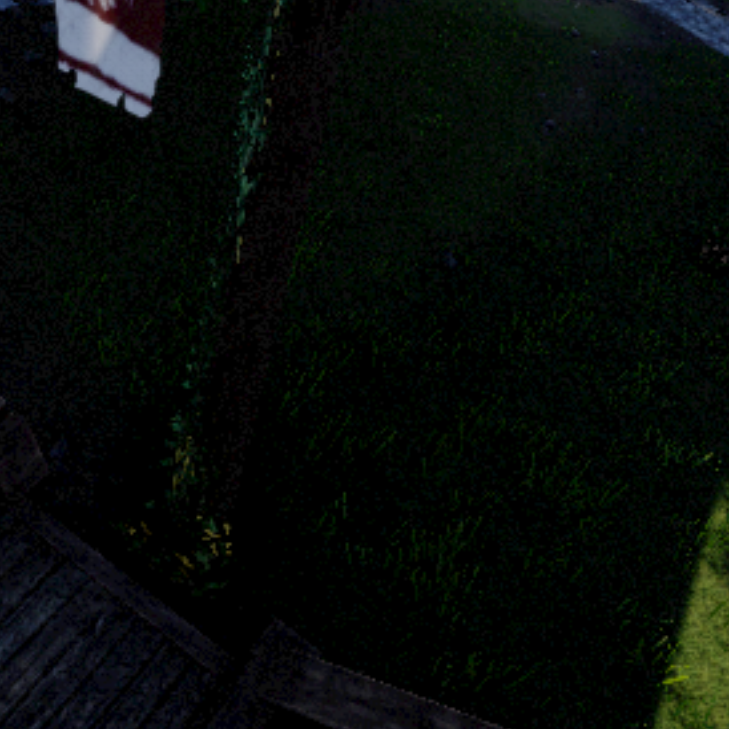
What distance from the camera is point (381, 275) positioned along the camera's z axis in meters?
12.4

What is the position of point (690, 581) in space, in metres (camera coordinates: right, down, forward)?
(3.65, 2.34, 10.48)

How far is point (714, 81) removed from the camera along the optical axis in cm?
2105

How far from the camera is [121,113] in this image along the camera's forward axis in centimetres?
1092

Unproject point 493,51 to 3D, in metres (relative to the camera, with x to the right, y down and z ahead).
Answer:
(2.65, -6.62, 17.24)

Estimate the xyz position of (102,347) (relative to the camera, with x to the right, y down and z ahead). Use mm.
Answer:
(-3010, -258, 9552)

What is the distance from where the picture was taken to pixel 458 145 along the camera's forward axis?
15.0 meters

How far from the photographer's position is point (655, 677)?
9.55 metres

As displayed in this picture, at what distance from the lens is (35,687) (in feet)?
18.0

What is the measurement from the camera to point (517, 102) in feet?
55.1

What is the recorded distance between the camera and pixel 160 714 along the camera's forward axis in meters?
5.58

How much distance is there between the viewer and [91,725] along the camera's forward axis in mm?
5439
